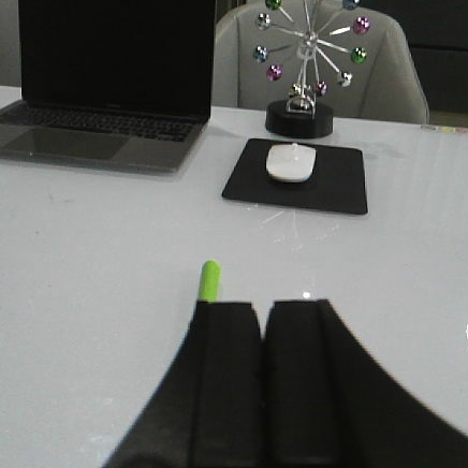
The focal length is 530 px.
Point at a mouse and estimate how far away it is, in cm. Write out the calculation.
Pixel: (290, 162)
Edges: (266, 158), (313, 166)
Size in the image = sqrt((313 - 266)**2 + (166 - 158)**2) = 48 px
True size ~ 5.7 cm
Distance = focal length * true size / size in the image = 530 * 5.7 / 48 = 62.9 cm
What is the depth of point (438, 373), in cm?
36.8
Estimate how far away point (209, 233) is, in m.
0.520
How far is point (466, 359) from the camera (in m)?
0.382
